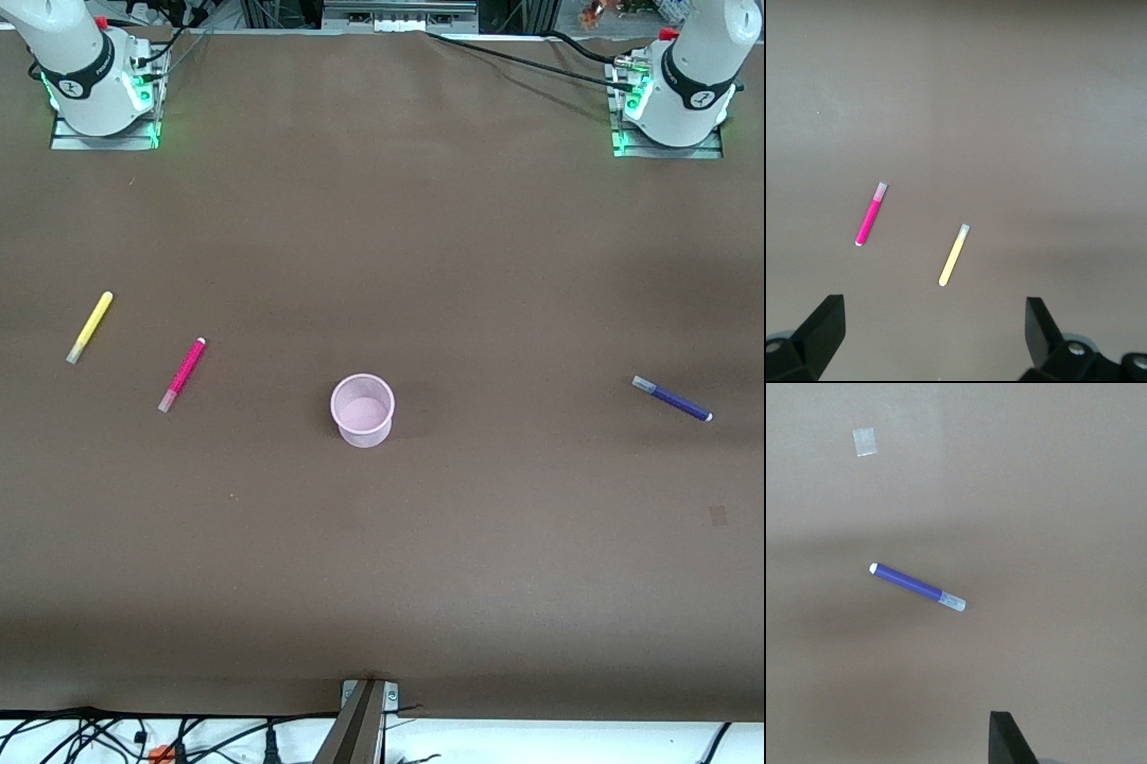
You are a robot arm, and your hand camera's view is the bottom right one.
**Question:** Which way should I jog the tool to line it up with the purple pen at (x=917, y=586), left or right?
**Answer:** Right

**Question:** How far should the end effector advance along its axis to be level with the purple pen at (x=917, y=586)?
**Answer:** 350 mm

